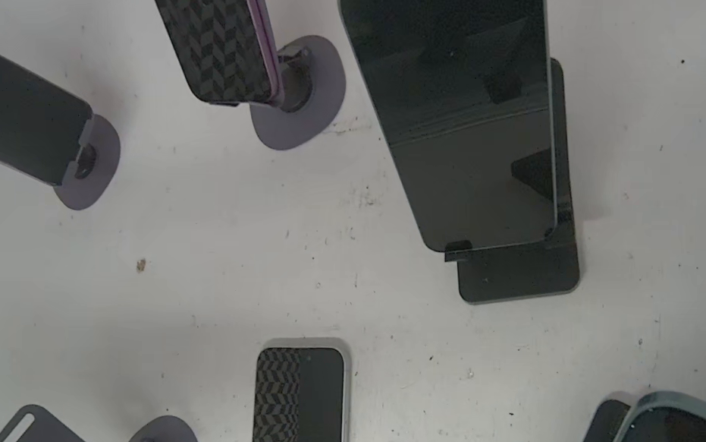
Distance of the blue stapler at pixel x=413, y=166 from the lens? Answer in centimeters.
I don't see any blue stapler in this image.
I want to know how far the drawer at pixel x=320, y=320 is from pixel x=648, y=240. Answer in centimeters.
The camera can't see the drawer from here.
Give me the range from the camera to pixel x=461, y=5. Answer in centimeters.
19.3 centimeters.
